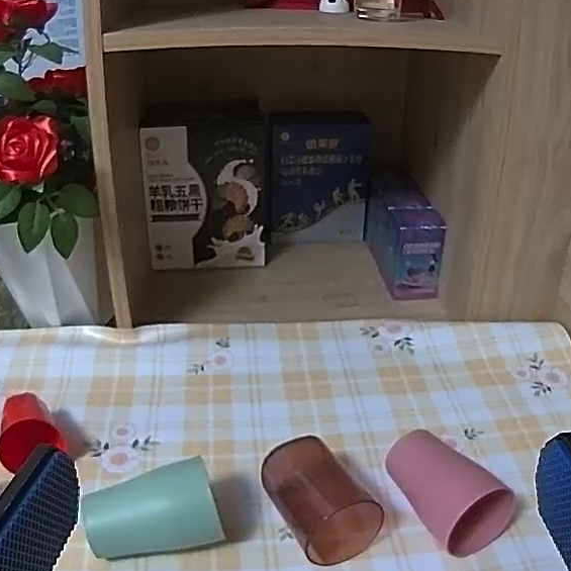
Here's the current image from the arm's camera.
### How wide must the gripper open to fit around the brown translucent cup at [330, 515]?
Best guess: 2.5 in.

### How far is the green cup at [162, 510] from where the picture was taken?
17.7 in from the camera.

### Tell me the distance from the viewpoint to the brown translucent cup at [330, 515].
I'd say 17.3 in.

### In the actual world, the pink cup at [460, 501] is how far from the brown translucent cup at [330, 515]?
About 4.0 in.

